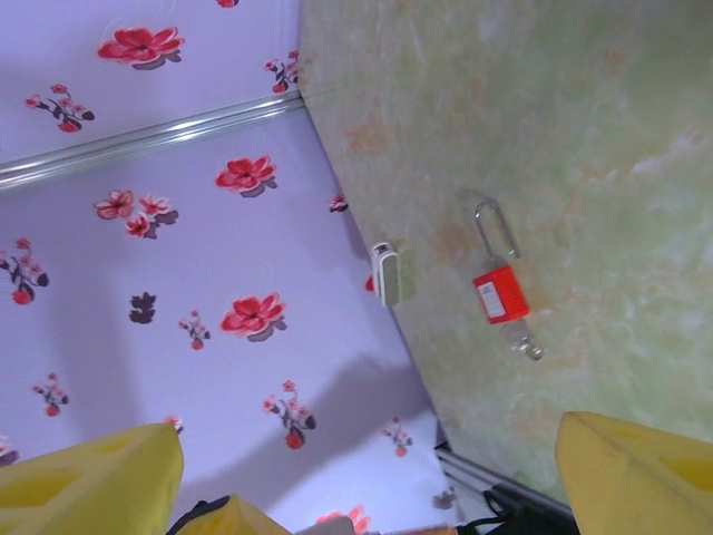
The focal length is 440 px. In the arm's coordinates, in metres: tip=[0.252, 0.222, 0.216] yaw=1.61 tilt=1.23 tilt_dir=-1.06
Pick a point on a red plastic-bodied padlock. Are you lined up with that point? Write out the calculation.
Red plastic-bodied padlock: pixel (501, 295)
Spot straight below the gripper: right of the picture
Error right in the picture ≈ -0.128 m
Error up in the picture ≈ -0.206 m
Picture right, in the arm's axes = (cos(yaw), sin(yaw)) = (cos(1.61), sin(1.61)) = (-0.039, 0.999)
Picture up, in the arm's axes = (-sin(yaw), cos(yaw)) = (-0.999, -0.039)
Move = error right × picture right + error up × picture up = -0.128 × (-0.039, 0.999) + (-0.206) × (-0.999, -0.039) = (0.211, -0.120) m
Goal = tip + move = (0.252, 0.222) + (0.211, -0.120) = (0.463, 0.102) m
Distance to move = √(0.211² + (-0.120)²) = 0.243 m
Lined up (within 0.02 m)? 0.243 ≥ 0.02, so no
